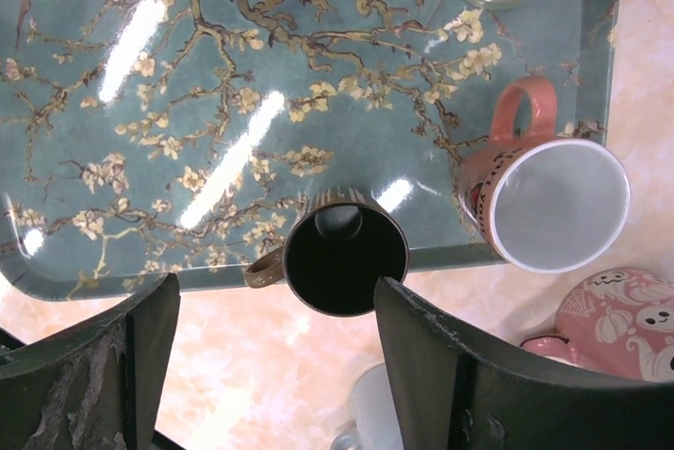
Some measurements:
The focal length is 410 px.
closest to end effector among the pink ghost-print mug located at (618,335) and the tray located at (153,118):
the tray
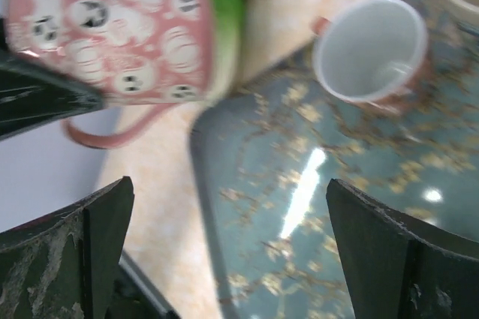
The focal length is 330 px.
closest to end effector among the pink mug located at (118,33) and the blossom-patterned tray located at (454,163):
the pink mug
